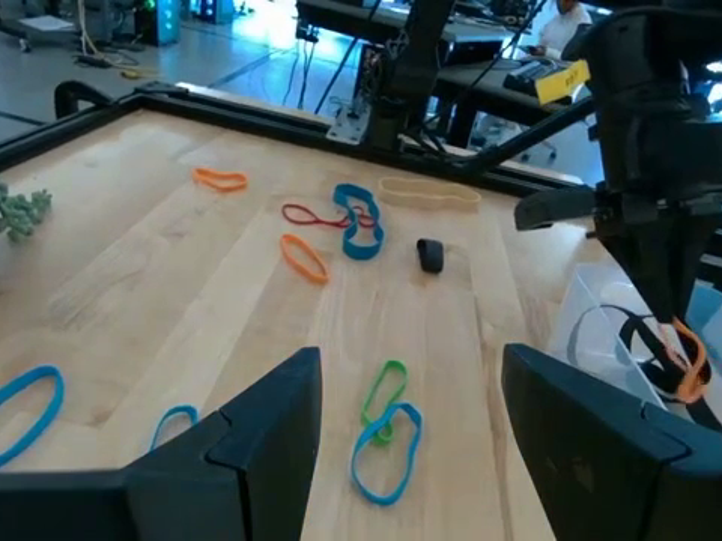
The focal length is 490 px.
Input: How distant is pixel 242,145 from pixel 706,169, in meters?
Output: 0.542 meters
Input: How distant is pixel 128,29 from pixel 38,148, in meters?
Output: 4.291 meters
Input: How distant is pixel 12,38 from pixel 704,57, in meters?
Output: 4.776 meters
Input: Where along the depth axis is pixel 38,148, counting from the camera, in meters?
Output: 0.525 meters
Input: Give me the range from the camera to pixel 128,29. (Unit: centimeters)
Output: 404.8 centimeters
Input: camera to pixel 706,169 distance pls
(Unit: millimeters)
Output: 280 millimeters
